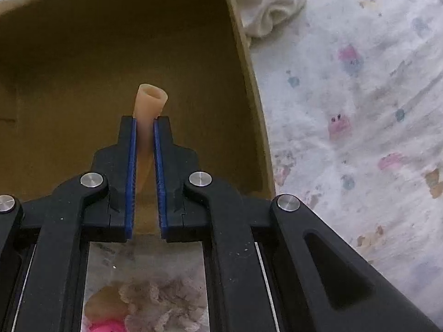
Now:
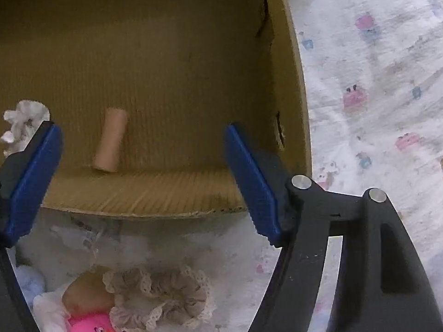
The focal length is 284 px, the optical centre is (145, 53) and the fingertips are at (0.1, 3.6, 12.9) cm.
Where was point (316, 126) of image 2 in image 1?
[302, 154]
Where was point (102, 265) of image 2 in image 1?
[118, 280]
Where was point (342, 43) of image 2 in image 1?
[326, 77]
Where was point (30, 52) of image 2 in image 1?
[51, 102]
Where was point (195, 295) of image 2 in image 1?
[196, 302]
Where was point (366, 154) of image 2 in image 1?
[350, 176]
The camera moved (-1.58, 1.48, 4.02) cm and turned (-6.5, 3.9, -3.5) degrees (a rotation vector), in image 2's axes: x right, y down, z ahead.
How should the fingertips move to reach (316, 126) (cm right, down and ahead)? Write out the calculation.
Same point in image 1: (302, 154)
Lens distortion: significant, but it mostly cancels in the depth
With the camera's turn undone = (302, 154) rotated by (6.5, -3.9, 3.5) degrees = (268, 124)
Disparity in x = 268 − 316 = -48 px
Pixels from centre = 268 − 145 = 123 px
Depth = (focal length × move right − pixels from centre × move ahead) / disparity = (284 × (-1.58) − 123 × 4.02) / (-48) = (-448.72 − 494.46) / (-48) = -943.18 / (-48) = 19.6 cm
Right of the camera ≈ 14.0 cm
Down from the camera ≈ 5.9 cm
Offset = (right, down, depth) − fingertips = (14.0, 5.9, 19.6) − (0.1, 3.6, 12.9) = (13.9, 2.3, 6.7) cm
Between the fingers? no
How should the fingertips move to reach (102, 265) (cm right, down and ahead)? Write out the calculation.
Same point in image 1: (118, 280)
Lens distortion: too large to triangulate
Depth ≈ 17.2 cm
Right of the camera ≈ -3.3 cm
Down from the camera ≈ 16.3 cm
Offset = (right, down, depth) − fingertips = (-3.3, 16.3, 17.2) − (0.1, 3.6, 12.9) = (-3.4, 12.7, 4.3) cm
Between the fingers? no
